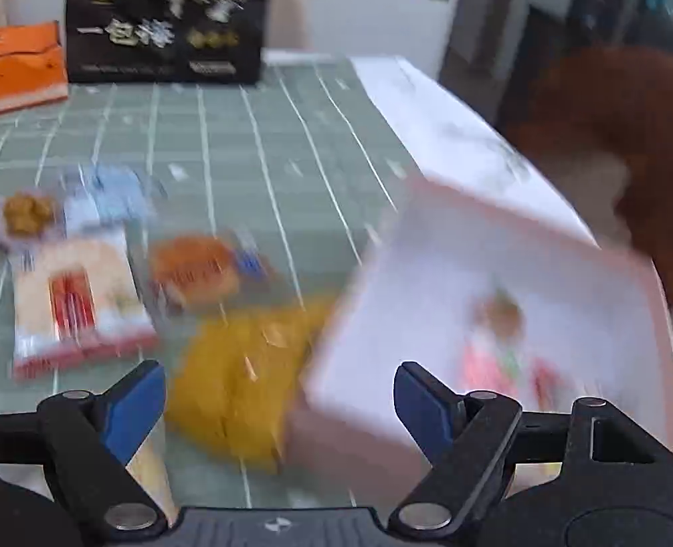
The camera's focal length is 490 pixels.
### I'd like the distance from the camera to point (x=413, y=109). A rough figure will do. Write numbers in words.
five hundred sixty-seven millimetres

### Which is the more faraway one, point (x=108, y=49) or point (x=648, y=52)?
point (x=648, y=52)

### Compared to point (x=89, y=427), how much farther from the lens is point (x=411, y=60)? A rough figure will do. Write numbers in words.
one thousand three hundred thirty millimetres

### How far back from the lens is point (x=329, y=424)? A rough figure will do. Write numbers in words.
one hundred ninety-seven millimetres

